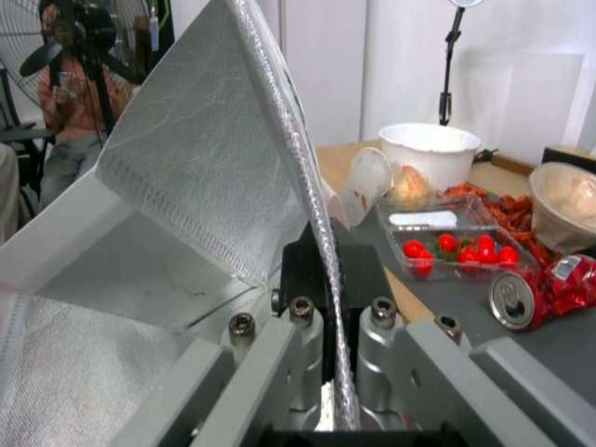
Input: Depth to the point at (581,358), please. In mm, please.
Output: 324 millimeters
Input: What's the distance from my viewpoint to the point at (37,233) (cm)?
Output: 17 centimeters
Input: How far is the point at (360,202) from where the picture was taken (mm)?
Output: 539 millimeters
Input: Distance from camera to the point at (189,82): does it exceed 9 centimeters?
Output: yes
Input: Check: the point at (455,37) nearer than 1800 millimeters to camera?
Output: yes
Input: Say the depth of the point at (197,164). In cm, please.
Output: 19 centimeters
